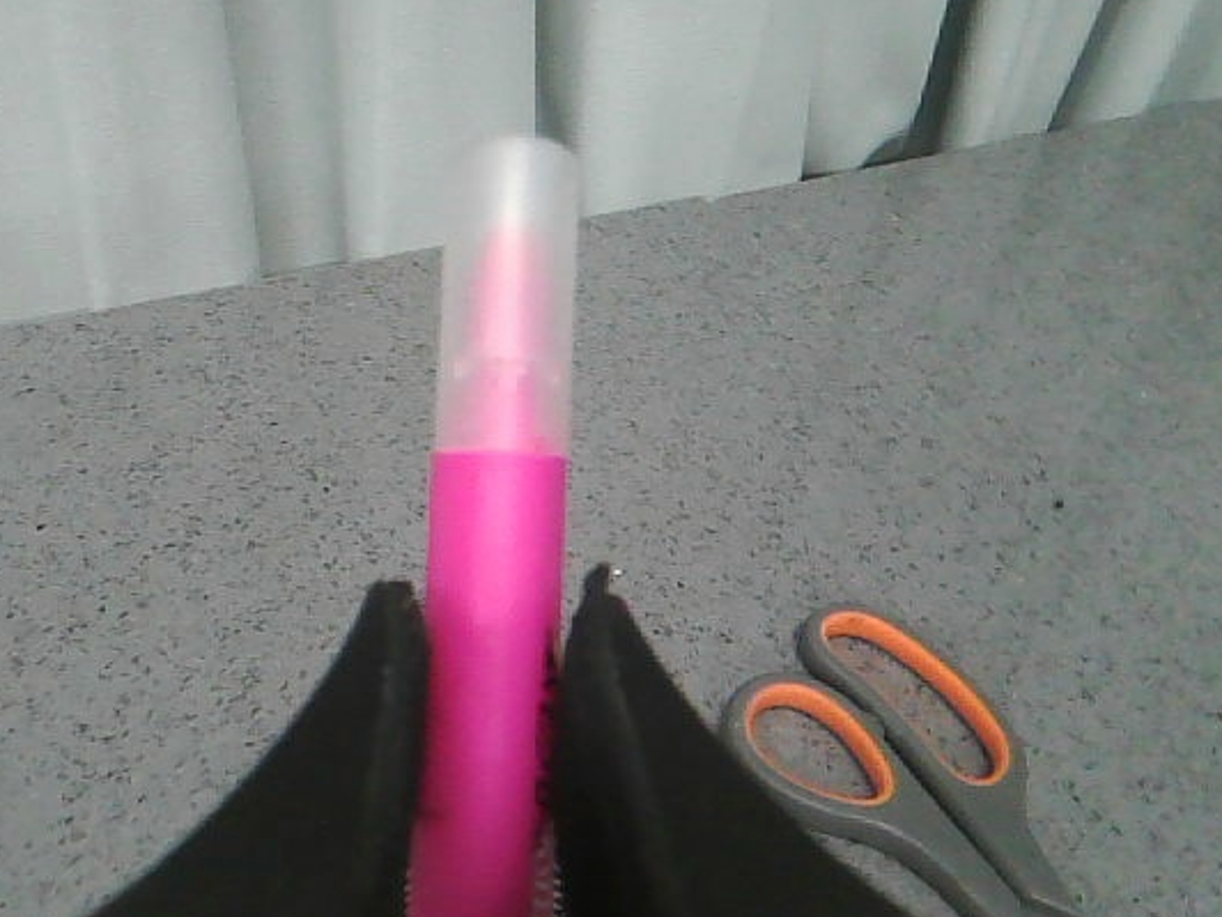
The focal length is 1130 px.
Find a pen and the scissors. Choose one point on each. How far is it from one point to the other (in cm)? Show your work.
Pen: pixel (495, 536), depth ≈ 11.0 cm
Scissors: pixel (954, 823), depth ≈ 30.8 cm
Difference across the image ≈ 16.5 cm
Depth difference = 30.8 − 11.0 = 19.8 cm
Distance = √(difference across the image² + depth difference²) = √(16.5² + 19.8²) = 25.8 cm
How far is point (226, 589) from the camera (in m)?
0.356
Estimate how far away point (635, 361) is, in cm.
46.1
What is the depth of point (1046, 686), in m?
0.352
